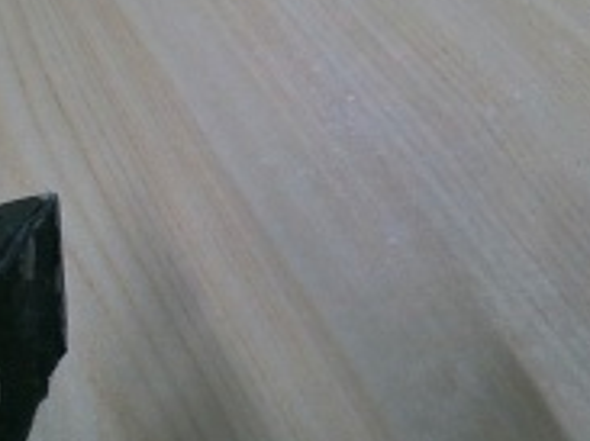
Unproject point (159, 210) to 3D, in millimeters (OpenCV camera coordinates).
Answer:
(-26, -2, 136)

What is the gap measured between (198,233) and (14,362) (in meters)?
0.06

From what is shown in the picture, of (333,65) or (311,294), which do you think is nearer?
(311,294)

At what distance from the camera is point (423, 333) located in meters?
0.13

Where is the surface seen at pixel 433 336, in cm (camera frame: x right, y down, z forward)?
(2.4, 2.0, 12.6)

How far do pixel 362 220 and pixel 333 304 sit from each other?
0.058 feet

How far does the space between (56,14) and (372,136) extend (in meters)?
0.08

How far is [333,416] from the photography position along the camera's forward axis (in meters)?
0.12

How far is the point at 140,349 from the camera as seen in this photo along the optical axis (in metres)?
0.12

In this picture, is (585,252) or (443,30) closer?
(585,252)

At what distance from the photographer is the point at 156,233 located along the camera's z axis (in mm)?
134

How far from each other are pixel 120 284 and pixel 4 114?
48mm

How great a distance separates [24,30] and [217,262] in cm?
7.3

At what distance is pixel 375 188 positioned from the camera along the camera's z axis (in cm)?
13.8

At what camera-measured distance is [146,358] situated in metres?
0.12

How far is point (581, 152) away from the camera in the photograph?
141 mm

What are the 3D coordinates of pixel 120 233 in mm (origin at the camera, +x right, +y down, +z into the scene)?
(-34, 2, 134)

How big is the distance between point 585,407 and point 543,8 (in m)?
0.09

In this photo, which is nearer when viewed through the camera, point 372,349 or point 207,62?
point 372,349

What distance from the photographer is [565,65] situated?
5.92 inches

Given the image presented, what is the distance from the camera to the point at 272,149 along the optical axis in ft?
0.47
